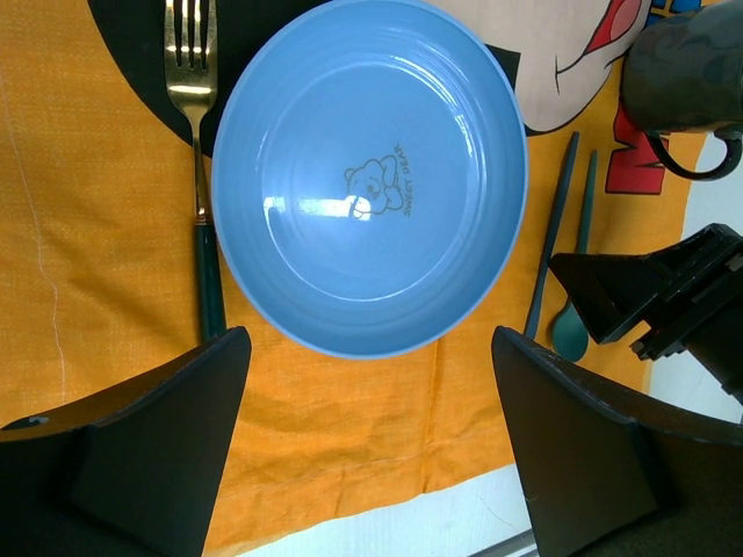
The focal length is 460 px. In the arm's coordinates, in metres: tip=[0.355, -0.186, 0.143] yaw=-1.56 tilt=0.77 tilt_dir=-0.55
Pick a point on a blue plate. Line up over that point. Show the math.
Blue plate: at (369, 173)
Where the gripper would land: (271, 267)
Gap right in the image ≈ 0.062 m
Gap up in the image ≈ 0.051 m
Image right, in the arm's axes = (cos(yaw), sin(yaw)) = (cos(-1.56), sin(-1.56)) = (0.011, -1.000)
Image up, in the arm's axes = (-sin(yaw), cos(yaw)) = (1.000, 0.011)
Move = gap right · image right + gap up · image up = 0.062 · (0.011, -1.000) + 0.051 · (1.000, 0.011) = (0.052, -0.061) m
Target = tip + move = (0.355, -0.186) + (0.052, -0.061) = (0.407, -0.247) m
Length of the move = √(0.052² + (-0.061)²) = 0.080 m
Lined up to begin with (within 0.02 m)? 0.080 ≥ 0.02, so no
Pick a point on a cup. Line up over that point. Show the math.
Cup: at (682, 78)
Where the gripper would land: (271, 267)
Gap right in the image ≈ 0.285 m
Gap up in the image ≈ 0.116 m
Image right, in the arm's axes = (cos(yaw), sin(yaw)) = (cos(-1.56), sin(-1.56)) = (0.011, -1.000)
Image up, in the arm's axes = (-sin(yaw), cos(yaw)) = (1.000, 0.011)
Move = gap right · image right + gap up · image up = 0.285 · (0.011, -1.000) + 0.116 · (1.000, 0.011) = (0.119, -0.284) m
Target = tip + move = (0.355, -0.186) + (0.119, -0.284) = (0.474, -0.470) m
Length of the move = √(0.119² + (-0.284)²) = 0.308 m
Lined up to begin with (within 0.02 m)? 0.308 ≥ 0.02, so no
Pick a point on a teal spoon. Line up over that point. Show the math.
Teal spoon: at (569, 330)
Where the gripper would land: (271, 267)
Gap right in the image ≈ 0.257 m
Gap up in the image ≈ -0.082 m
Image right, in the arm's axes = (cos(yaw), sin(yaw)) = (cos(-1.56), sin(-1.56)) = (0.011, -1.000)
Image up, in the arm's axes = (-sin(yaw), cos(yaw)) = (1.000, 0.011)
Move = gap right · image right + gap up · image up = 0.257 · (0.011, -1.000) + (-0.082) · (1.000, 0.011) = (-0.079, -0.258) m
Target = tip + move = (0.355, -0.186) + (-0.079, -0.258) = (0.276, -0.444) m
Length of the move = √((-0.079)² + (-0.258)²) = 0.270 m
Lined up to begin with (within 0.02 m)? 0.270 ≥ 0.02, so no
